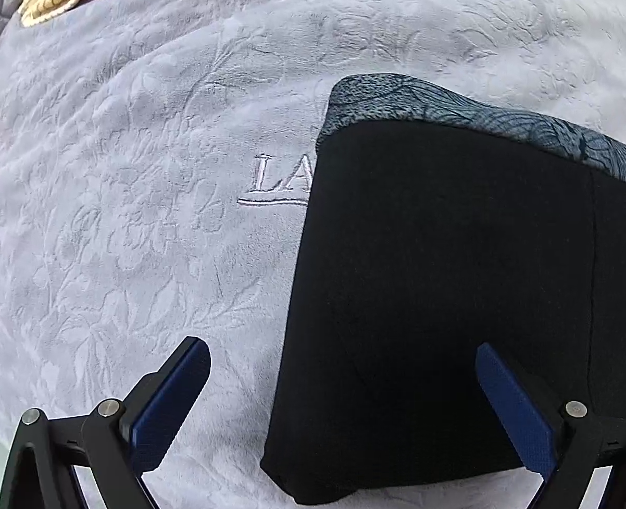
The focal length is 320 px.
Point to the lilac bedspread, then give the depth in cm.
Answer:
(182, 126), 19.6 cm

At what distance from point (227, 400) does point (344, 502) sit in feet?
0.28

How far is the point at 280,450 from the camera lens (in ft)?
0.40

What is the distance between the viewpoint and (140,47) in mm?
207

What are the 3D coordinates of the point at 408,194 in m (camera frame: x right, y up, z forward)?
(0.039, 0.025, 0.126)

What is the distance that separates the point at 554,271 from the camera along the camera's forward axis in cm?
11.6

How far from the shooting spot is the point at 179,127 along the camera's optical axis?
0.644 ft

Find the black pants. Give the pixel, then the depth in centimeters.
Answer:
[470,287], 11.7 centimeters

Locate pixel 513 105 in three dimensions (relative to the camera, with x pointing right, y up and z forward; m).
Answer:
(0.130, 0.097, 0.164)

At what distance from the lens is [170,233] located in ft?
0.58

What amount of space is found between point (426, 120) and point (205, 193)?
0.13 meters

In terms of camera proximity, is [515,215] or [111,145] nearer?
[515,215]

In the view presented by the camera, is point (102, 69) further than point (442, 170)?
Yes

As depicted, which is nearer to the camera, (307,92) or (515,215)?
(515,215)

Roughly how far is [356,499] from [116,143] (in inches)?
11.23

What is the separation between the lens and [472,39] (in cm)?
16.9

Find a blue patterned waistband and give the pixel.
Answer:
[495, 121]

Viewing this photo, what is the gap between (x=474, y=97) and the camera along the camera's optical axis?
0.17m

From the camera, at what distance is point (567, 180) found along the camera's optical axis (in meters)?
0.12

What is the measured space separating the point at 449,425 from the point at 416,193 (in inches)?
3.86
